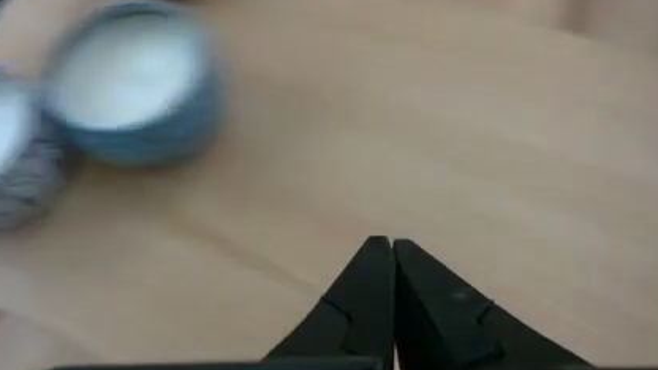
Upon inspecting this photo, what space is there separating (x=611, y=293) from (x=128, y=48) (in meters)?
0.198

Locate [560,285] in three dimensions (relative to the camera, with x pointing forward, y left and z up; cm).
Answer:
(17.3, -8.0, -3.5)

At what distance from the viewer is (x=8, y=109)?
0.189m

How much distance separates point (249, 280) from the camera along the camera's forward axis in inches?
7.28

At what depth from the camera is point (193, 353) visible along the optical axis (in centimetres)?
17.8

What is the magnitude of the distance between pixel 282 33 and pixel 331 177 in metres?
0.073

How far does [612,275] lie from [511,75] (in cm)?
8.6

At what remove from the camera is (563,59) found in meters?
0.204

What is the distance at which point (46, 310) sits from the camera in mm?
189

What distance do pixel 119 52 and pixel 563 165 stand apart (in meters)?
0.175

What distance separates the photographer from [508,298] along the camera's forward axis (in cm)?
17.4

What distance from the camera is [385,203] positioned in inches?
7.49

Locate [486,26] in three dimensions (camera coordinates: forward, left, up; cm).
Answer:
(21.4, -6.7, 6.8)

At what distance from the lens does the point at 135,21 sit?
0.672ft

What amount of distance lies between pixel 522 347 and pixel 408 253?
1.40 inches

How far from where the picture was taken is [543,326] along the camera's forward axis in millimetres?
169

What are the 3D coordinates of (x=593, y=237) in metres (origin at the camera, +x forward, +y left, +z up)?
(0.178, -0.094, -0.019)

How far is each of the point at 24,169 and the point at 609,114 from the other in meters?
0.219
